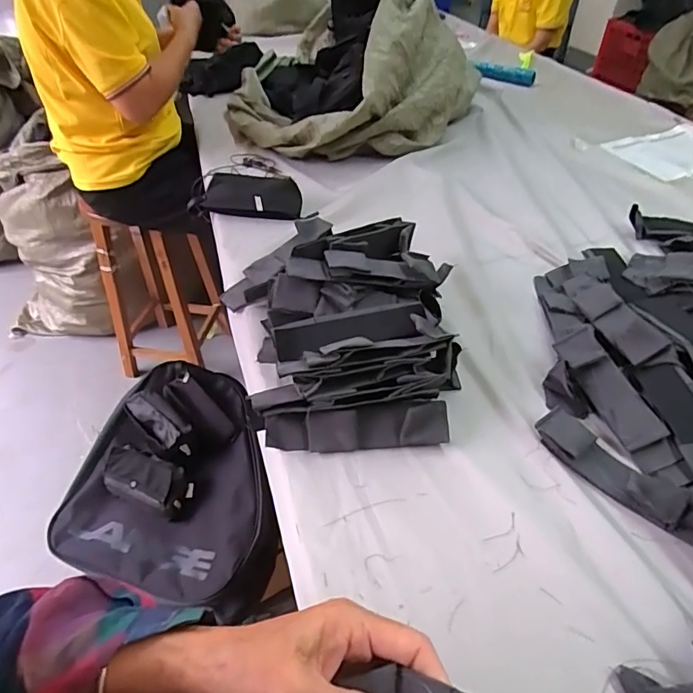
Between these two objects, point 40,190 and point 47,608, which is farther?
point 40,190

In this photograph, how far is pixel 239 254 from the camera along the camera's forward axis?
36.47 inches

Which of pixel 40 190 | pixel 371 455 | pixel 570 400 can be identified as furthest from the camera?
pixel 40 190

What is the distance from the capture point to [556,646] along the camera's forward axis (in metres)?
0.402

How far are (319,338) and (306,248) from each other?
5.03 inches

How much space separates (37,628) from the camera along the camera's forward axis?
0.277m

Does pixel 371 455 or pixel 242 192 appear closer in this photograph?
pixel 371 455

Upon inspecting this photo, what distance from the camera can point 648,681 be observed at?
37.4 centimetres

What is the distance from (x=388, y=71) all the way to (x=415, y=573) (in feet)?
3.198

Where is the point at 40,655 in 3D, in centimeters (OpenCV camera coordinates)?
(-16.3, 16.5, 26.6)

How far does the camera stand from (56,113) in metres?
1.045

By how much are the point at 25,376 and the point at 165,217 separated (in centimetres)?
97.8

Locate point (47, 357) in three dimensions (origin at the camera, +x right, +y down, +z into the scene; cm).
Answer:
(-103.5, 3.7, 172.3)

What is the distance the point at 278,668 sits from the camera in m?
0.234

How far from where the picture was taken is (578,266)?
75.9 centimetres

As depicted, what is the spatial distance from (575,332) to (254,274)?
0.444 meters

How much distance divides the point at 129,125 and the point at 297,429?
85.8 centimetres

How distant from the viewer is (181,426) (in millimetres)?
920

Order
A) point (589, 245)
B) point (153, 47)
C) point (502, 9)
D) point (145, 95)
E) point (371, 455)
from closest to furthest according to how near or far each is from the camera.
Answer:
point (371, 455) < point (589, 245) < point (145, 95) < point (153, 47) < point (502, 9)

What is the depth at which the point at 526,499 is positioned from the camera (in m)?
0.491

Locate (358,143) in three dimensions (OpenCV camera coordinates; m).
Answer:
(0.025, -0.432, 1.060)

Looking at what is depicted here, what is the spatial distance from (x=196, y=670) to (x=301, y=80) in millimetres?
1252

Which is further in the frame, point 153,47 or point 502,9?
point 502,9
